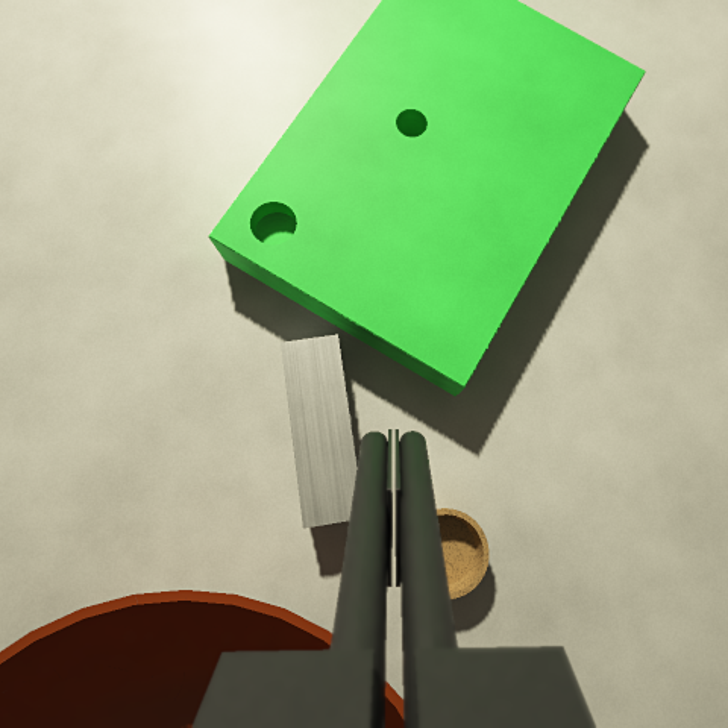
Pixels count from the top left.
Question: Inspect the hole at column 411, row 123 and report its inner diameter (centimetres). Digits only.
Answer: 1.3

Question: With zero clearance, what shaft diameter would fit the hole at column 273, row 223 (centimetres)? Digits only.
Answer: 1.8

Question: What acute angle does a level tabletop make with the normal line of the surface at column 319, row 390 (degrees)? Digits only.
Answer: 90

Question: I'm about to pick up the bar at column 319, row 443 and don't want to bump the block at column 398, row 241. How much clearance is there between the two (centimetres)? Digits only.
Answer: 0.6

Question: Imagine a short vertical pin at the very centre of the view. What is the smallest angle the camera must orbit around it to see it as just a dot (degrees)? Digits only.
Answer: 11

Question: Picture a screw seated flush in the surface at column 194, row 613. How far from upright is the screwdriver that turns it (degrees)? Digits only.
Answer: 58

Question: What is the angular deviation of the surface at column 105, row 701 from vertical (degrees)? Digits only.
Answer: 59

